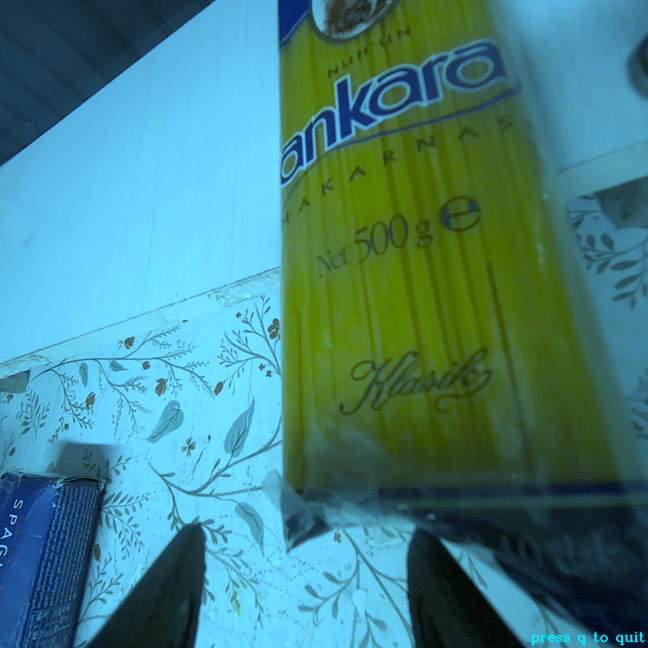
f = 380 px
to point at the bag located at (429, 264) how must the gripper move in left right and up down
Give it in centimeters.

3.1cm right and 5.9cm up should do it.

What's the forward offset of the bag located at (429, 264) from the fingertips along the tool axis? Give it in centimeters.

Roughly 2.7cm ahead of the tips.

